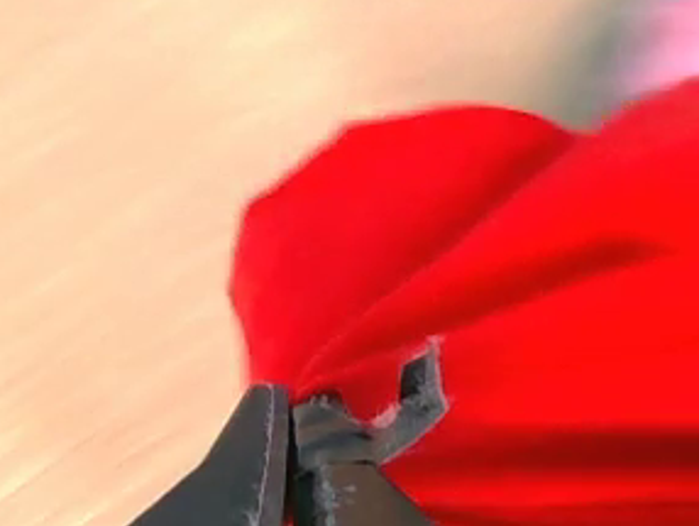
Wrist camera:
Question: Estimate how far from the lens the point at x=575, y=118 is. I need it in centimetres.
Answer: I'd estimate 50 cm.

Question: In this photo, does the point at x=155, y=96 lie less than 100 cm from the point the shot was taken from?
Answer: Yes.

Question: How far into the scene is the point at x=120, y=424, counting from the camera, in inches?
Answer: 22 in, roughly.

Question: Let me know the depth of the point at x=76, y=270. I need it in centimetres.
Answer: The point at x=76, y=270 sits about 56 cm away.

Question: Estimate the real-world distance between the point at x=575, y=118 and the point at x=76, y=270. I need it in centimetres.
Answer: My estimate is 29 cm.

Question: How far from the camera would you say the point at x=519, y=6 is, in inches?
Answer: I'd say 20 in.

